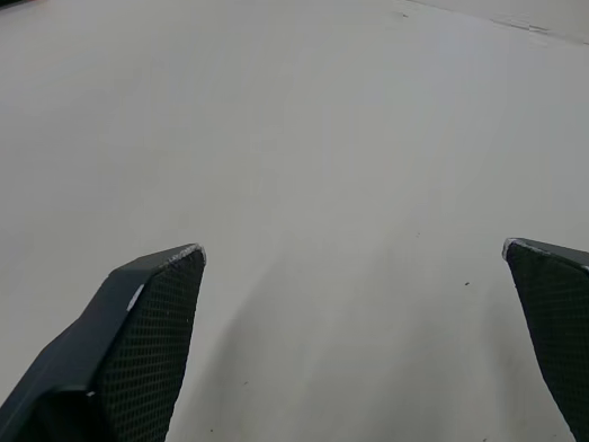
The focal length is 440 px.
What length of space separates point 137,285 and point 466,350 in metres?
0.085

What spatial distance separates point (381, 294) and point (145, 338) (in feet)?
0.242

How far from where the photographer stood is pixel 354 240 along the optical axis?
0.139 m

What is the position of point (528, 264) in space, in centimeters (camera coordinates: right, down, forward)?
(4.9, 0.9, 9.0)

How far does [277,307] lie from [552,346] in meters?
0.069

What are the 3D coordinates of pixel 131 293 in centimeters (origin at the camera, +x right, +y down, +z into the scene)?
(-2.5, 1.1, 6.9)

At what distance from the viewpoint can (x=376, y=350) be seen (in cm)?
11.5

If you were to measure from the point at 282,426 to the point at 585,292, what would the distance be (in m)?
0.071

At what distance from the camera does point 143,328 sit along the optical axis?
0.068 metres

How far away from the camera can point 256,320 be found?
0.400 ft

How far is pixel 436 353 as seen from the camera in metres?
0.113

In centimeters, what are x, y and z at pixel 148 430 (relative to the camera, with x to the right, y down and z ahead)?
(-2.3, 3.3, 7.0)

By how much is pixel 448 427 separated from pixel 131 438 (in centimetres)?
7.2

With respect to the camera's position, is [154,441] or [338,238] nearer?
[154,441]

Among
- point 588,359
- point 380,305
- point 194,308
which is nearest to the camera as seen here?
point 588,359

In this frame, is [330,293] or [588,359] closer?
[588,359]

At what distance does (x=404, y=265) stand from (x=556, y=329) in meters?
0.054

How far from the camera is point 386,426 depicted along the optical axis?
0.103 meters

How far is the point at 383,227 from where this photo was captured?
142 millimetres

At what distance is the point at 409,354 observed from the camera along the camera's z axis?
0.114m

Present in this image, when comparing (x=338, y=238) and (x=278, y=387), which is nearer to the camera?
(x=278, y=387)

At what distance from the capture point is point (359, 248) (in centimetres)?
13.7

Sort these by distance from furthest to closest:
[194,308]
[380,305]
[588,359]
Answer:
1. [380,305]
2. [194,308]
3. [588,359]
